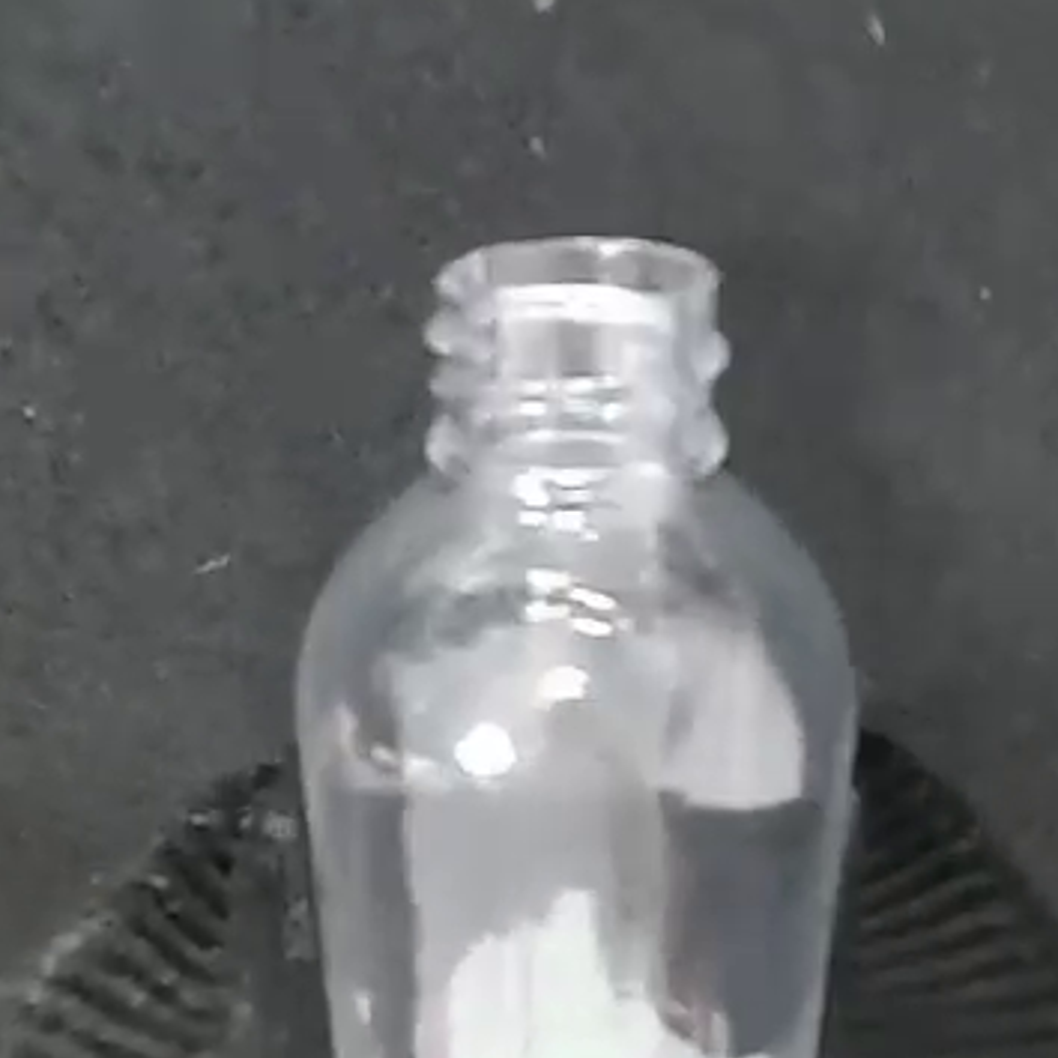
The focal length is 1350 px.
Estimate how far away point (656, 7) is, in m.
0.097
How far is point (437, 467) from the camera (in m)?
0.110
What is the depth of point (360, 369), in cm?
10.9
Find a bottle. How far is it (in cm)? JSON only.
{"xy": [578, 685], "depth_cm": 11.0}
